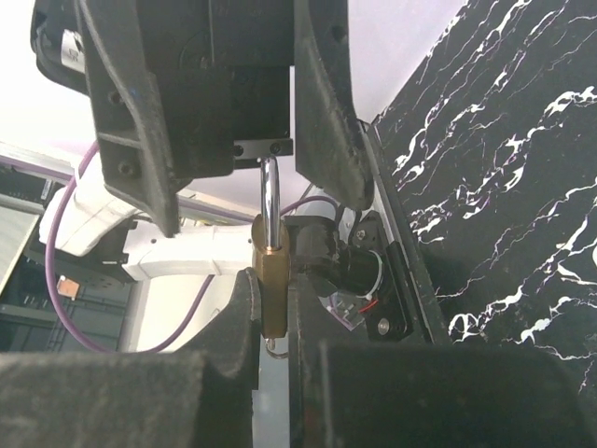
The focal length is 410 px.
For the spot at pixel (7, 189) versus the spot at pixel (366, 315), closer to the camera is the spot at pixel (366, 315).
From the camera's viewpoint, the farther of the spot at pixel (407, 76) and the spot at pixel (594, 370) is the spot at pixel (407, 76).
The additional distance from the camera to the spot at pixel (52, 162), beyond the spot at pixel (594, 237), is 0.393 m.
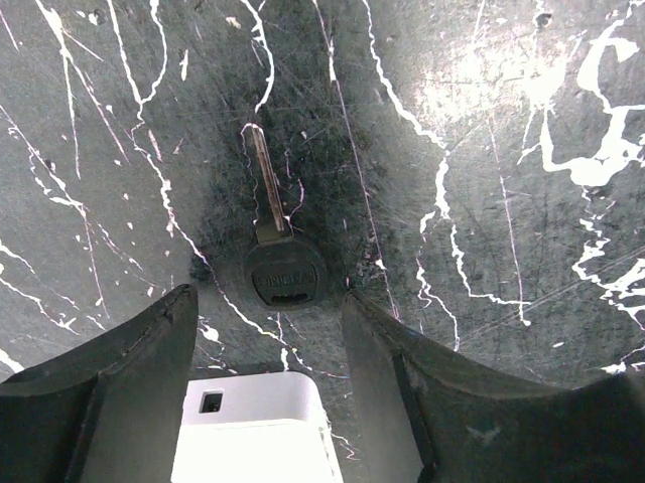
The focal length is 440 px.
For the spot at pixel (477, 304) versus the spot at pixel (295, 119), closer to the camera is the spot at pixel (295, 119).
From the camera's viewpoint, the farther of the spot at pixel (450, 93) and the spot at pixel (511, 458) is the spot at pixel (450, 93).
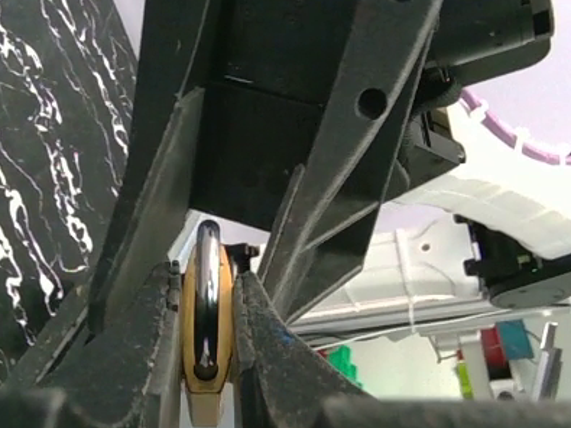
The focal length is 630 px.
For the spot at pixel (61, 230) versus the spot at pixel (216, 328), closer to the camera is the spot at pixel (216, 328).
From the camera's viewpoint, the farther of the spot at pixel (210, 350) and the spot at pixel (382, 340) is the spot at pixel (382, 340).
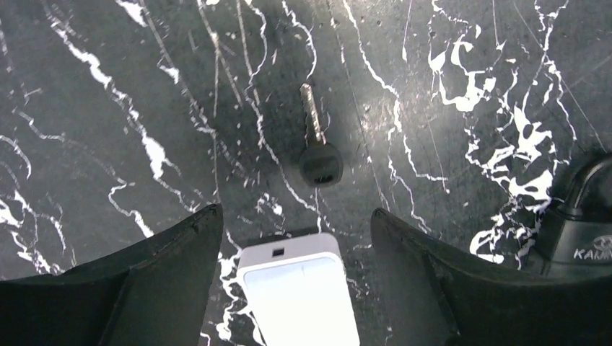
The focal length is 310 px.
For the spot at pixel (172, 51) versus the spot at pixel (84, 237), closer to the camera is the spot at pixel (172, 51).
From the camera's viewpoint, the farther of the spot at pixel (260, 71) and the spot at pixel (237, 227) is the spot at pixel (237, 227).
